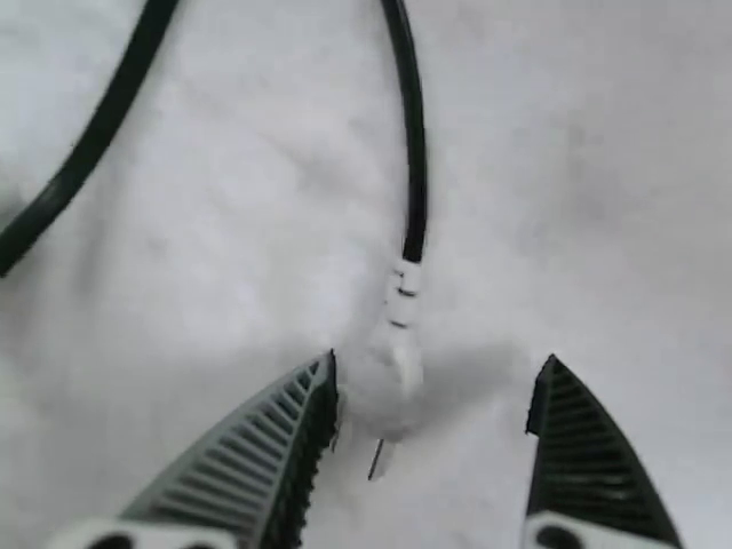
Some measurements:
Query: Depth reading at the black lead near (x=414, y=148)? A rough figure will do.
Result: About 10cm.
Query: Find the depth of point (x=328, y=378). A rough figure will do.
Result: About 12cm.
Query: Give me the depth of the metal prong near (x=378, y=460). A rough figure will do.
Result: About 14cm.
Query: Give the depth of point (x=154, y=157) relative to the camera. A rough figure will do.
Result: About 11cm.
